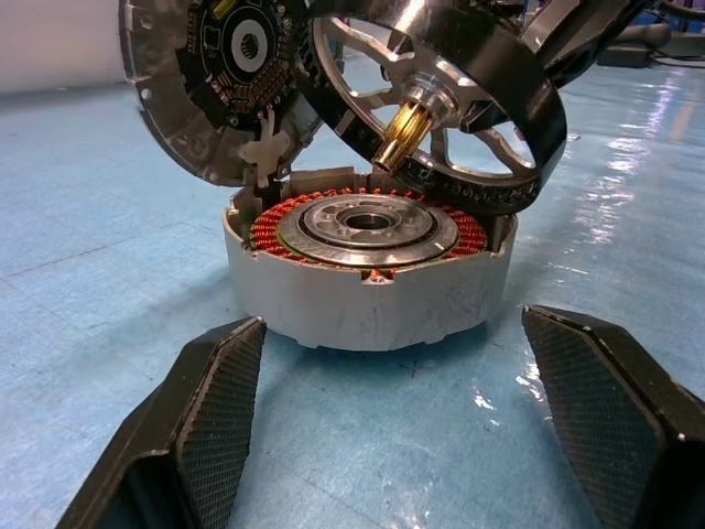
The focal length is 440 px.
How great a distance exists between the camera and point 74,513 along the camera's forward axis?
53 mm

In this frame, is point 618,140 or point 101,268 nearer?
point 101,268

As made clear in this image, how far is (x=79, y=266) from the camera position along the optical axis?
0.16 meters

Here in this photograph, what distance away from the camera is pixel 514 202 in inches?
4.82

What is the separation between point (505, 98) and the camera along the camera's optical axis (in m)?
0.09

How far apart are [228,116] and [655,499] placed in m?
0.13

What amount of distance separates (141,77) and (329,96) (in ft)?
0.17

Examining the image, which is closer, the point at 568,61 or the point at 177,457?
the point at 177,457

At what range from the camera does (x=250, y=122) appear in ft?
0.45

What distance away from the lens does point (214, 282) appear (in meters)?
0.15

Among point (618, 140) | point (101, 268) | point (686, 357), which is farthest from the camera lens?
point (618, 140)

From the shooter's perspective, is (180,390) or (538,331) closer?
(180,390)

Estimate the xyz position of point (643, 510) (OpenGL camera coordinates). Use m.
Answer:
(0.042, -0.035, -0.062)

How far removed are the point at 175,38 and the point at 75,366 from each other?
0.09 metres

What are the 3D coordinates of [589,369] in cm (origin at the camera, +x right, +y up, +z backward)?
(4.2, -1.8, -7.6)

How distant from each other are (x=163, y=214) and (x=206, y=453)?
15.5cm

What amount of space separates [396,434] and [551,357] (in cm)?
3.9

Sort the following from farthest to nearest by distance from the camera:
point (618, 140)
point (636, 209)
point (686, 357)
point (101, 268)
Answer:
point (618, 140) → point (636, 209) → point (101, 268) → point (686, 357)

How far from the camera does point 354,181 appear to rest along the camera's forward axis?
6.56 inches

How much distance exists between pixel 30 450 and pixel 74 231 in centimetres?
11.5

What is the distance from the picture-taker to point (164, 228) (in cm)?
18.5

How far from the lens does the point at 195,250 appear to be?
17.0cm

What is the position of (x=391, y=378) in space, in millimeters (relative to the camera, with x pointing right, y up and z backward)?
(10, -29, -114)
